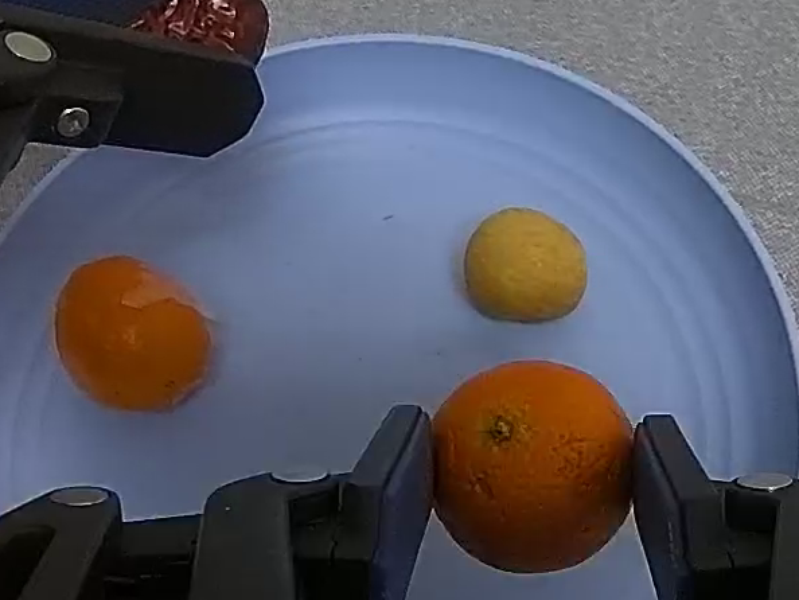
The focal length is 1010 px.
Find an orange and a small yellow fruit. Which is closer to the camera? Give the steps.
Orange: at (531, 448), depth ≈ 14.6 cm
Small yellow fruit: at (525, 265), depth ≈ 22.9 cm
Comparison: 14.6 < 22.9
Answer: orange
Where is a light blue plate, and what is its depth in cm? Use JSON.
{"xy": [323, 236], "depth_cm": 25.4}
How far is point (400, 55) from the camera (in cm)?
26.0
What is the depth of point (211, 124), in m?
0.159
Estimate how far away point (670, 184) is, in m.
0.241
